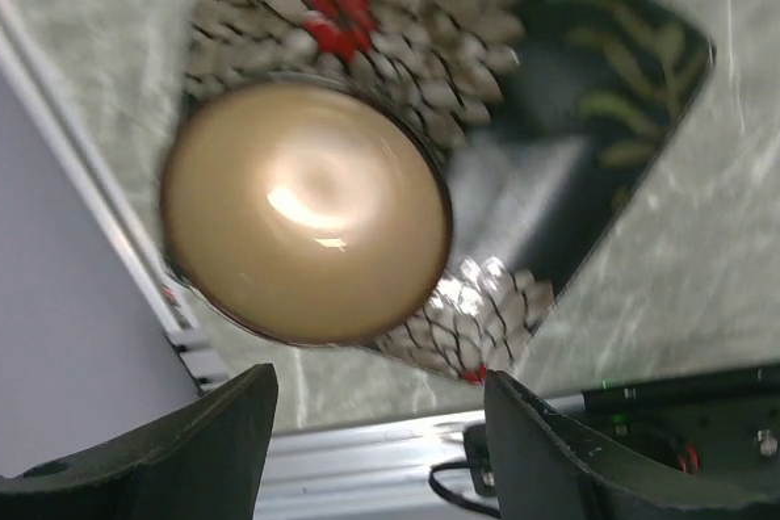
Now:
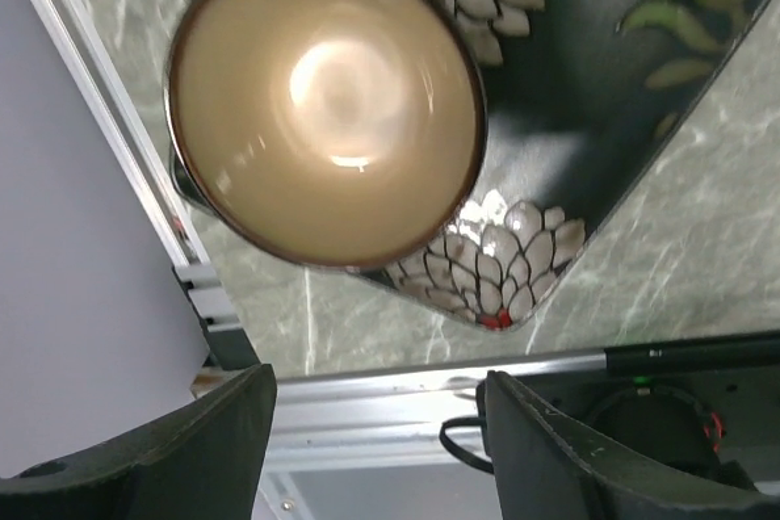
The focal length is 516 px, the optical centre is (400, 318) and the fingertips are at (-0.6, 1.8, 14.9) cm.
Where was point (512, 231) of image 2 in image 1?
[487, 292]
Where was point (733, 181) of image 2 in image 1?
[687, 238]
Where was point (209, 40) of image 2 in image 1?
[201, 144]
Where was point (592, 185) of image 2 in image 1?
[557, 250]
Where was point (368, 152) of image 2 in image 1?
[347, 233]
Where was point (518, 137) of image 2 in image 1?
[485, 209]
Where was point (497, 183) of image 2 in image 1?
[468, 250]
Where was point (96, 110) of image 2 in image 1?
[87, 197]
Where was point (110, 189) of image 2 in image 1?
[101, 263]
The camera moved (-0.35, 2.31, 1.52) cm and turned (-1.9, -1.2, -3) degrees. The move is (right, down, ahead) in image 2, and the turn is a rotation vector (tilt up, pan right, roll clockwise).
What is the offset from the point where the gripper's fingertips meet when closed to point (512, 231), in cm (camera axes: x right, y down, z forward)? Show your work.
In image 1: (487, 292)
Lens distortion: small
Without the rotation = (487, 292) rotated by (1.9, 1.2, 3) degrees = (500, 280)
Shift in y = 280 - 231 = 49 px
Pixels from centre = 280 - 318 = -38 px
Depth = (focal length × move down - pixels from centre × move ahead) / shift = (516 × 2.31 - (-38) × 1.52) / 49 = (1191.96 - (-57.76)) / 49 = 1249.72 / 49 = 25.5 cm
Right of the camera = (x - centre x) × depth / focal length = (512 - 400) × 25.5 / 516 = 5.5 cm
Down from the camera = (y - centre y) × depth / focal length = (231 - 318) × 25.5 / 516 = -4.3 cm
Offset = (right, down, depth) - fingertips = (5.5, -4.3, 25.5) - (-0.6, 1.8, 14.9) = (6.1, -6.1, 10.6) cm
Is that point where the fingertips would close? no
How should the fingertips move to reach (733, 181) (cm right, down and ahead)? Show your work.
In image 1: (687, 238)
Lens distortion: small
Without the rotation = (687, 238) rotated by (1.9, 1.2, 3) degrees = (707, 235)
Shift in y = 235 - 181 = 54 px
Pixels from centre = 235 - 318 = -83 px
Depth = (focal length × move down - pixels from centre × move ahead) / shift = (516 × 2.31 - (-83) × 1.52) / 54 = (1191.96 - (-126.16)) / 54 = 1318.12 / 54 = 24.4 cm
Right of the camera ≈ 16.0 cm
Down from the camera ≈ -6.6 cm
Offset = (right, down, depth) - fingertips = (16.0, -6.6, 24.4) - (-0.6, 1.8, 14.9) = (16.6, -8.4, 9.5) cm
Is that point where the fingertips would close? no
